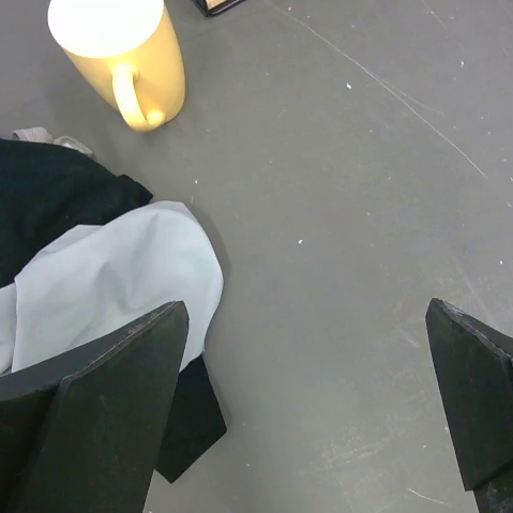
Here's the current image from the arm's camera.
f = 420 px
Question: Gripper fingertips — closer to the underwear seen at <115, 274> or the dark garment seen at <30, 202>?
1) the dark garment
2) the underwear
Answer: 2) the underwear

